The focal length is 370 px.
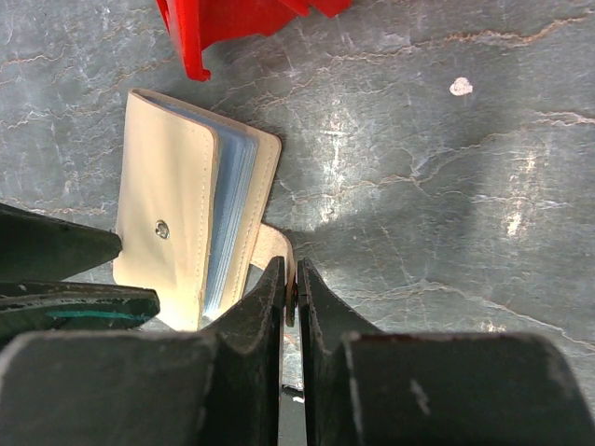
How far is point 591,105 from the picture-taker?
116 mm

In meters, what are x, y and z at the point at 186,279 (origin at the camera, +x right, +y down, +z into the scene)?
(-0.050, 0.026, 0.165)

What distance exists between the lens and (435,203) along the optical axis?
142 mm

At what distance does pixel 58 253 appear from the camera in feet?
0.55

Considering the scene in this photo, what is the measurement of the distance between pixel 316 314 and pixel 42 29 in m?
0.23

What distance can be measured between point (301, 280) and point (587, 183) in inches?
3.95

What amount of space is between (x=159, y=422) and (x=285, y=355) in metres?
0.17

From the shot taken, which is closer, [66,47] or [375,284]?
[375,284]

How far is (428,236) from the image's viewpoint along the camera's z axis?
0.478ft

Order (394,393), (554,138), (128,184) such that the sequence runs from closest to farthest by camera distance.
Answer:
1. (394,393)
2. (554,138)
3. (128,184)

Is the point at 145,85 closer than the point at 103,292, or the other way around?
the point at 103,292

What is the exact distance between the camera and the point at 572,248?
4.99 inches

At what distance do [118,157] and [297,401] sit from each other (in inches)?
6.51

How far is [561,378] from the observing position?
32 millimetres

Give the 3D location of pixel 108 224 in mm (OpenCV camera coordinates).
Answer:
(-114, 1, 220)

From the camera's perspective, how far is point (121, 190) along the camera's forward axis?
17.8 centimetres

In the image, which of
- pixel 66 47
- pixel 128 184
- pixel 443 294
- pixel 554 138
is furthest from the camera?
pixel 66 47

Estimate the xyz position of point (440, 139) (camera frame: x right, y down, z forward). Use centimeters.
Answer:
(5.3, -3.1, 13.6)

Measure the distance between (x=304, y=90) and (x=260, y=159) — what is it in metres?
0.04

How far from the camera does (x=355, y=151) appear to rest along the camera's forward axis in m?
0.15

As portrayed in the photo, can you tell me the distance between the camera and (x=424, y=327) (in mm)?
155

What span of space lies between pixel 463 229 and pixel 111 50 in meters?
0.19

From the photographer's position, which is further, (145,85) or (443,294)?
(145,85)
